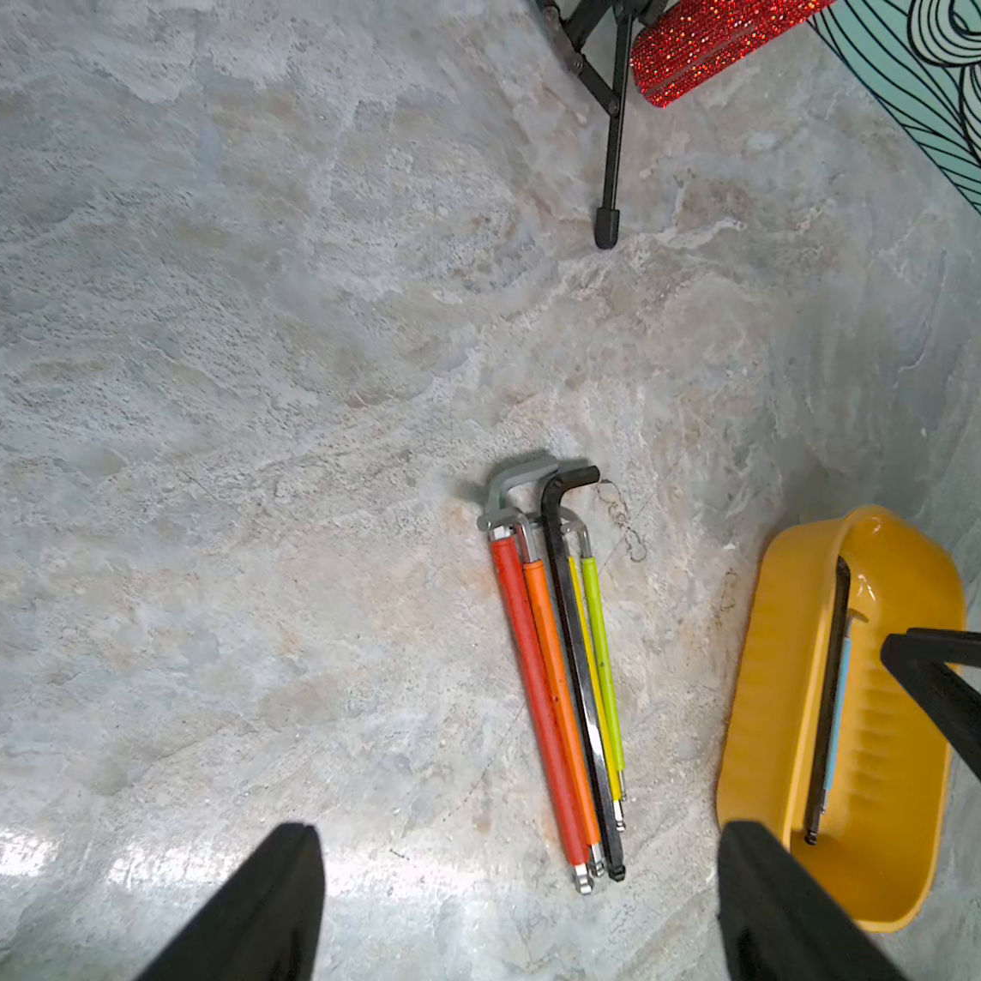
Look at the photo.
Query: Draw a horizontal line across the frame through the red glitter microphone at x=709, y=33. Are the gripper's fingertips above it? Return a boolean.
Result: False.
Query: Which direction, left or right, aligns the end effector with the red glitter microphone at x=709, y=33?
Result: Right, no doubt.
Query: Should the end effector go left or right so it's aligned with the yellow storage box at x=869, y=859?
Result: The answer is right.
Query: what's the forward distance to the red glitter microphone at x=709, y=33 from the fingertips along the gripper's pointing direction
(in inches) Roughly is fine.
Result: 13 in along the approach axis.
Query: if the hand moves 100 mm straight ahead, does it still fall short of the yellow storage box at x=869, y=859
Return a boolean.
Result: true
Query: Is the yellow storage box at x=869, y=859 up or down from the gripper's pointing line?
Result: The gripper should go down.
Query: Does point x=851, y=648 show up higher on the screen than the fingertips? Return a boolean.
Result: True.
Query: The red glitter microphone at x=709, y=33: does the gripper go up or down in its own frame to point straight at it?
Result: Shift up.
